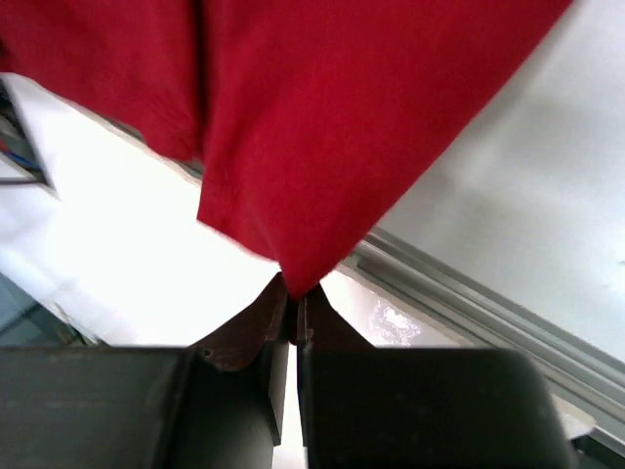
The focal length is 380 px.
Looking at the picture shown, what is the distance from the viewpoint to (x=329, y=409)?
34mm

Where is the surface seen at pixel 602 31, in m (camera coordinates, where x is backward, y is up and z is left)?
(-0.100, 0.055, -0.076)

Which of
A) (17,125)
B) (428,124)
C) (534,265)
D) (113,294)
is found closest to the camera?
(428,124)

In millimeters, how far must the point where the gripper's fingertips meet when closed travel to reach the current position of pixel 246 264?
117

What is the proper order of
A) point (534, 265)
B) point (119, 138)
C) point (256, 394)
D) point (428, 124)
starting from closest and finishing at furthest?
point (256, 394)
point (428, 124)
point (534, 265)
point (119, 138)

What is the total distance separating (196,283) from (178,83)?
18.9 centimetres

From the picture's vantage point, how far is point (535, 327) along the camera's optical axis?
16.8cm

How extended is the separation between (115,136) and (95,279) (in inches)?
11.97

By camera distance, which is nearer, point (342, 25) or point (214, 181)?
point (342, 25)

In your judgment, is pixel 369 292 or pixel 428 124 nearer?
pixel 428 124

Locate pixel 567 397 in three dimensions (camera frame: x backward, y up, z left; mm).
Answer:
(-182, -75, -123)

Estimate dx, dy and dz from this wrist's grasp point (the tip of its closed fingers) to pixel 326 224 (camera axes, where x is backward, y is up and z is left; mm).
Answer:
(0, 23, -12)

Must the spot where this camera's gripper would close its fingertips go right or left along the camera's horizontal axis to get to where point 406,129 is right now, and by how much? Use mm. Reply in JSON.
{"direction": "right", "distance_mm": 39}

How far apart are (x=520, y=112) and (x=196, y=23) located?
0.128m

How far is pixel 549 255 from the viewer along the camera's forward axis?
0.144m

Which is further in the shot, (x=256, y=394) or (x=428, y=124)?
(x=428, y=124)

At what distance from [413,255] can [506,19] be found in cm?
10.3

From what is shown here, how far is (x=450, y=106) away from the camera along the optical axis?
12.4cm

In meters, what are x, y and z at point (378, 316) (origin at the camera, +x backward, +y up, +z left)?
(-0.216, -0.043, -0.037)

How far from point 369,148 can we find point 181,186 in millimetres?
150

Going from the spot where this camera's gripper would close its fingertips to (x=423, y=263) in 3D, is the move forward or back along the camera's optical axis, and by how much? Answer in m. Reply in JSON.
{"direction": "forward", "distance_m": 0.032}

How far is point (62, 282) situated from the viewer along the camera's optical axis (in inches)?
23.84

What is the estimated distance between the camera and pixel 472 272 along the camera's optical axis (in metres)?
0.169

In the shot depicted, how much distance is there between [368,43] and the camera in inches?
4.80

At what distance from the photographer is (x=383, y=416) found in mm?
31

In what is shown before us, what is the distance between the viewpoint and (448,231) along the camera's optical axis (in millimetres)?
162

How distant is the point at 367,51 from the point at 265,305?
0.285 feet
